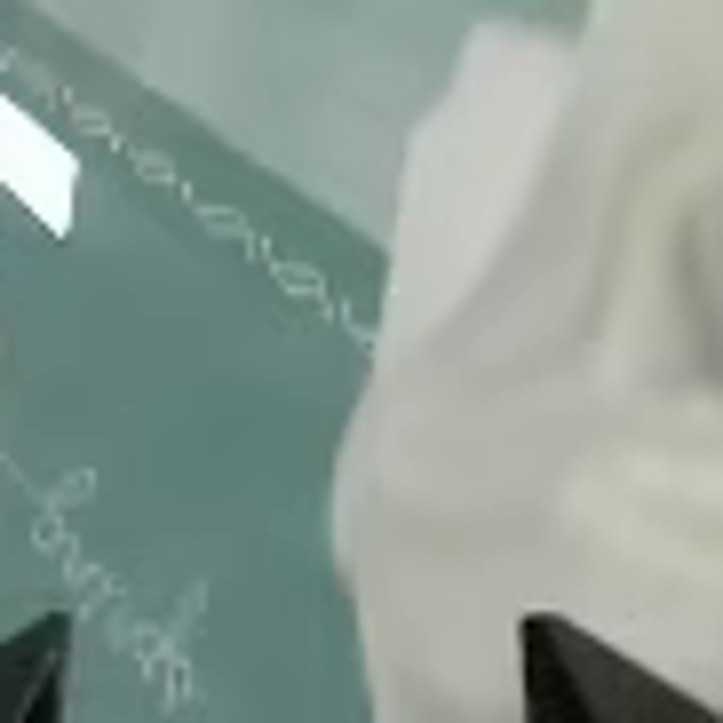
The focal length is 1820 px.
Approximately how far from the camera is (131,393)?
1.482 feet

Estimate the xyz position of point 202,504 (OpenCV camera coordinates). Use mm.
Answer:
(-37, 34, 427)

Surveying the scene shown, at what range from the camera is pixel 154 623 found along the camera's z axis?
455 mm

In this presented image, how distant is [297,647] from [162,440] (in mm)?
69

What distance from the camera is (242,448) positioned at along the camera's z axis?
1.344 ft

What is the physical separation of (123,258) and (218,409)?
55mm

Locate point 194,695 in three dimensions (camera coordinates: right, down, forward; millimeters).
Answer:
(-40, 80, 440)

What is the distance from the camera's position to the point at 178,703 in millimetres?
448

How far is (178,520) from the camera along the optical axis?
439 mm

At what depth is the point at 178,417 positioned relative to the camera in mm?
433

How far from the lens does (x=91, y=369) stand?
18.46 inches

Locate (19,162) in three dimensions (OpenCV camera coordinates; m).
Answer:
(-0.093, -0.054, 0.492)

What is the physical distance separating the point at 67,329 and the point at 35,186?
0.133 feet

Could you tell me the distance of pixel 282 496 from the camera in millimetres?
399

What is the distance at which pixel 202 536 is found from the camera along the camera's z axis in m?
0.43
